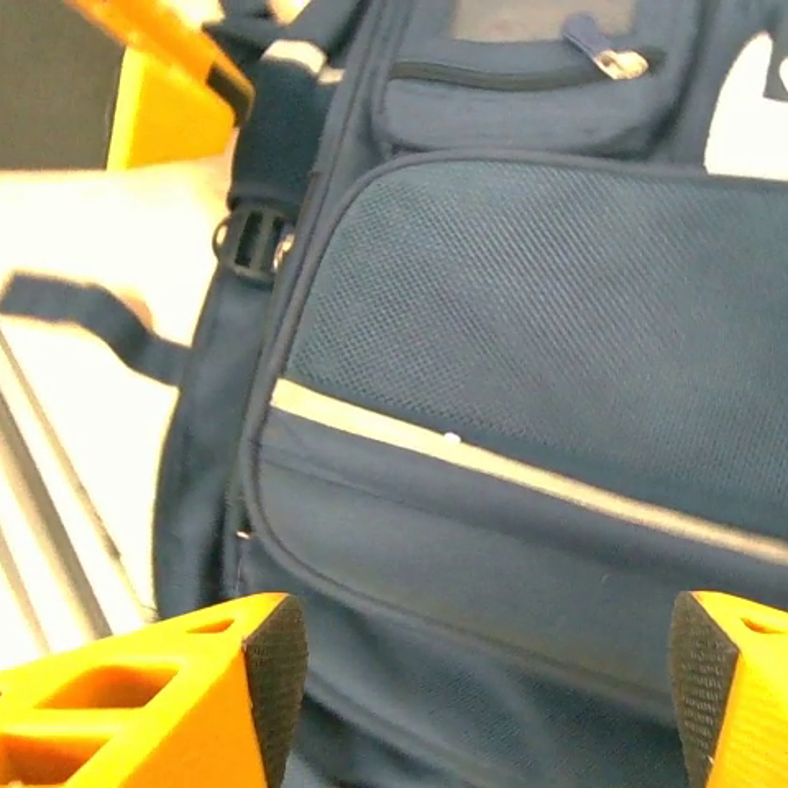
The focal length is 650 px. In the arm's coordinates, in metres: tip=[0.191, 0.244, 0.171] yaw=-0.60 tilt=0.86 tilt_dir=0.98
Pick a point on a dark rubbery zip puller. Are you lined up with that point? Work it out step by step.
Dark rubbery zip puller: pixel (583, 33)
Going straight down, the gripper lands at: (493, 637)
Gap right in the picture: about 0.036 m
Gap up in the picture: about 0.221 m
Picture right, in the arm's axes = (cos(yaw), sin(yaw)) = (cos(-0.60), sin(-0.60)) = (0.825, -0.565)
Picture up, in the arm's axes = (-sin(yaw), cos(yaw)) = (0.565, 0.825)
Move = gap right * picture right + gap up * picture up = 0.036 * (0.825, -0.565) + 0.221 * (0.565, 0.825) = (0.155, 0.162) m
New position = tip + move = (0.191, 0.244) + (0.155, 0.162) = (0.346, 0.406) m
Length of the move = sqrt(0.155^2 + 0.162^2) = 0.224 m
Lined up (within 0.02 m)? 0.224 >= 0.02, so no
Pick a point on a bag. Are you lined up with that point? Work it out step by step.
Bag: pixel (555, 378)
Going straight down, the gripper lands at: (493, 637)
Gap right in the picture: about 0.019 m
Gap up in the picture: about 0.073 m
Picture right, in the arm's axes = (cos(yaw), sin(yaw)) = (cos(-0.60), sin(-0.60)) = (0.825, -0.565)
Picture up, in the arm's axes = (-sin(yaw), cos(yaw)) = (0.565, 0.825)
Move = gap right * picture right + gap up * picture up = 0.019 * (0.825, -0.565) + 0.073 * (0.565, 0.825) = (0.057, 0.049) m
New position = tip + move = (0.191, 0.244) + (0.057, 0.049) = (0.248, 0.293) m
Length of the move = sqrt(0.057^2 + 0.049^2) = 0.075 m
Lined up (within 0.02 m)? 0.075 >= 0.02, so no
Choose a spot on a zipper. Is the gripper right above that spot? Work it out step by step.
Zipper: pixel (296, 401)
Going straight down, the gripper lands at: (493, 637)
Gap right in the picture: about -0.062 m
Gap up in the picture: about 0.070 m
Picture right, in the arm's axes = (cos(yaw), sin(yaw)) = (cos(-0.60), sin(-0.60)) = (0.825, -0.565)
Picture up, in the arm's axes = (-sin(yaw), cos(yaw)) = (0.565, 0.825)
Move = gap right * picture right + gap up * picture up = -0.062 * (0.825, -0.565) + 0.070 * (0.565, 0.825) = (-0.012, 0.093) m
New position = tip + move = (0.191, 0.244) + (-0.012, 0.093) = (0.179, 0.337) m
Length of the move = sqrt((-0.012)^2 + 0.093^2) = 0.094 m
Lined up (within 0.02 m)? 0.094 >= 0.02, so no
